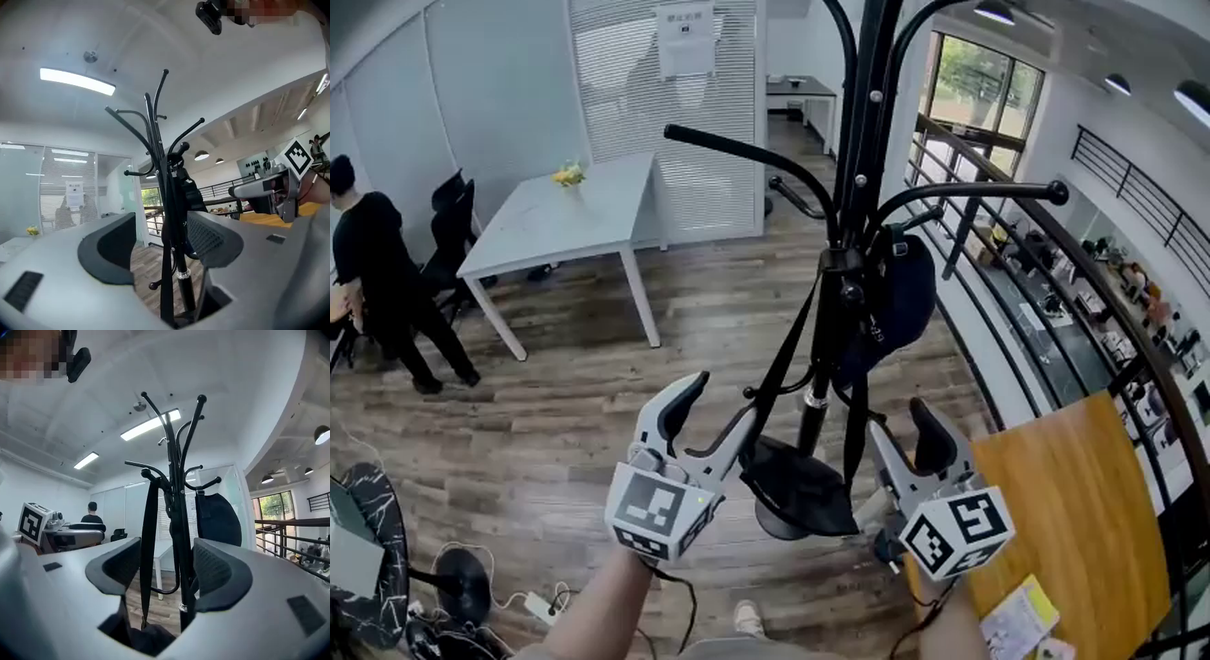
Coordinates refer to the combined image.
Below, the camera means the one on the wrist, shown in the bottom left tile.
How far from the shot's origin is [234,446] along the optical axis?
206.0 centimetres

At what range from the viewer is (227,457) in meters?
2.118

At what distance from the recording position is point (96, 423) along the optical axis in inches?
78.48

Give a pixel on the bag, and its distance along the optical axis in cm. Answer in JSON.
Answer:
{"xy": [219, 517], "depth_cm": 21.1}

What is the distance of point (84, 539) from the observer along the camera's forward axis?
0.149 m

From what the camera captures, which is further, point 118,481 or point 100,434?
point 118,481

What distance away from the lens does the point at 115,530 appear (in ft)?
7.172

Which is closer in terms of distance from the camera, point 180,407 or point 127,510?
point 180,407

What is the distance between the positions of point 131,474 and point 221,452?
9.005 ft

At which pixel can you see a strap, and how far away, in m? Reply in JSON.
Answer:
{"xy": [147, 542], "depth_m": 0.234}

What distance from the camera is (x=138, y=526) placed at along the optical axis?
2592 mm

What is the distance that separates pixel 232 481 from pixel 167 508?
2.564 m

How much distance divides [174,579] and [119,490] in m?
2.948

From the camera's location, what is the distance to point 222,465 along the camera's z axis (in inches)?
83.51

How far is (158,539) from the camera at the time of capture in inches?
92.37

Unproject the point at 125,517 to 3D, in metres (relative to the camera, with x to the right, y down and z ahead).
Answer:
(-1.202, 0.697, 2.807)

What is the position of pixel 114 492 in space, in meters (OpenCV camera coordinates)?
(-1.777, -0.097, 3.204)

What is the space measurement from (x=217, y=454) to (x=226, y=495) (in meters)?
1.107

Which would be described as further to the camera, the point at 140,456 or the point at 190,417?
the point at 140,456
